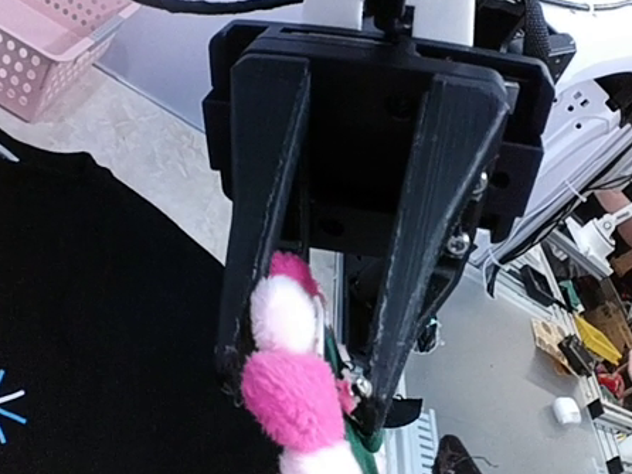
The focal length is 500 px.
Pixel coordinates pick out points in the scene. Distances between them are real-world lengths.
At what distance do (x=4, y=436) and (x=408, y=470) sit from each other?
339 mm

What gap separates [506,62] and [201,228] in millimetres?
400

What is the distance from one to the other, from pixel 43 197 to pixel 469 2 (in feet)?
1.217

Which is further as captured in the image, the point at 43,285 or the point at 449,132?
the point at 43,285

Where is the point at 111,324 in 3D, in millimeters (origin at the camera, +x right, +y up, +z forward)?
(-154, -66, 352)

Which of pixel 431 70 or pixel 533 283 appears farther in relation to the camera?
pixel 533 283

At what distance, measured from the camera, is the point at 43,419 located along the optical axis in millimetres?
276

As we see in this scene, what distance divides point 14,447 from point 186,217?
0.281 m

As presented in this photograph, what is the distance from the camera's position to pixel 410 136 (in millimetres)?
125

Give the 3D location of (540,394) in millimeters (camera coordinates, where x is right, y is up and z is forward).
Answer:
(317, -231, 648)

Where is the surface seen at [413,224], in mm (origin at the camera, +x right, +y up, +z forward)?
(19, 2, 98)

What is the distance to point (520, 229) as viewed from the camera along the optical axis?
0.744 metres

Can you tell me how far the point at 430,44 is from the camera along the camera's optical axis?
127 mm

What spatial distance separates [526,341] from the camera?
0.731 metres

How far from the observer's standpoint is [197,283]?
42.9cm

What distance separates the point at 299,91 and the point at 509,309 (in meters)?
0.744

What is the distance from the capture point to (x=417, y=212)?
3.90 inches

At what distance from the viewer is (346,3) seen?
0.426ft

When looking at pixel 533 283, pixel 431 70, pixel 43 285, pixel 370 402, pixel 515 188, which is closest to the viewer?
pixel 370 402

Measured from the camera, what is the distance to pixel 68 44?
0.524 meters

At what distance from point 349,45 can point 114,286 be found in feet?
1.036

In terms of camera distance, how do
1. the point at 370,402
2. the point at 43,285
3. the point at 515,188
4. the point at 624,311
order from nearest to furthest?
1. the point at 370,402
2. the point at 515,188
3. the point at 43,285
4. the point at 624,311

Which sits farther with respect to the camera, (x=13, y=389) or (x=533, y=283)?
(x=533, y=283)
